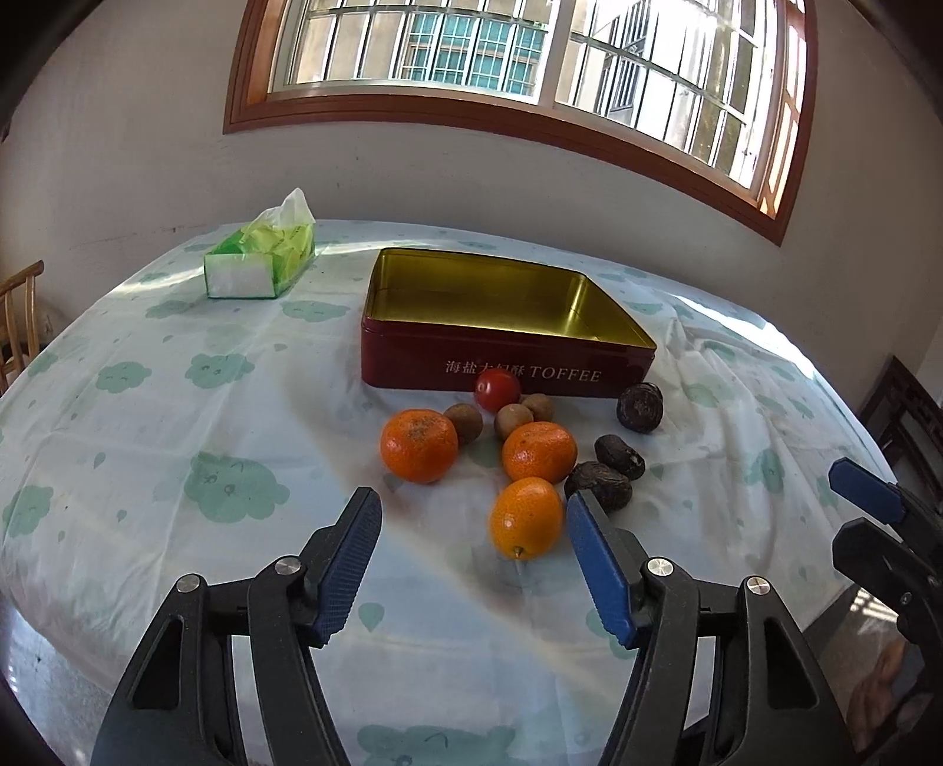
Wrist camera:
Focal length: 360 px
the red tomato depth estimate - 0.238 m
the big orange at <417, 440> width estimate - 0.041 m
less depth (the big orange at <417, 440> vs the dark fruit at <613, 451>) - the big orange
